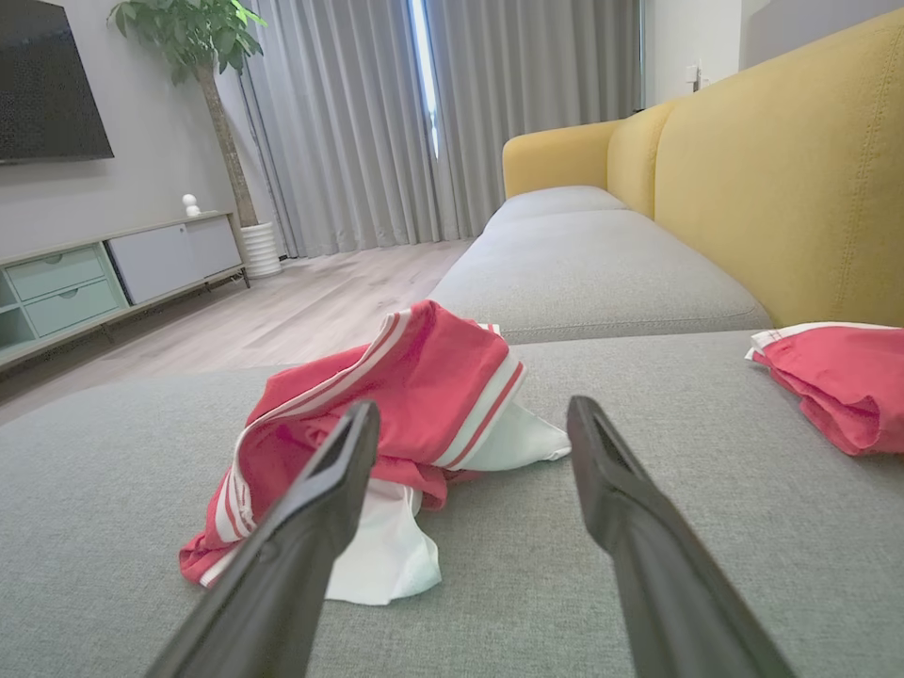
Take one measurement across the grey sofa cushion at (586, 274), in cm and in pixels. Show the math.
Actual span ≈ 49.9 cm
Opposite edges: (438, 284), (716, 266)
Span in the image = sqrt((716 - 438)^2 + (284 - 266)^2) = 279 px
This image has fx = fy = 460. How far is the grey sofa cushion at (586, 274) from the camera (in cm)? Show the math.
Distance from the camera = focal length * actual span / span in the image = 460 * 49.9 / 279 = 82.3 cm
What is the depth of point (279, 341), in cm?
192.7
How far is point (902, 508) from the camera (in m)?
0.229
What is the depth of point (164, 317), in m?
2.645
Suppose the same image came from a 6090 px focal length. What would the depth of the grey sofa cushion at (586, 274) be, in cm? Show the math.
Distance from the camera = focal length * actual span / span in the image = 6090 * 49.9 / 279 = 1089.2 cm
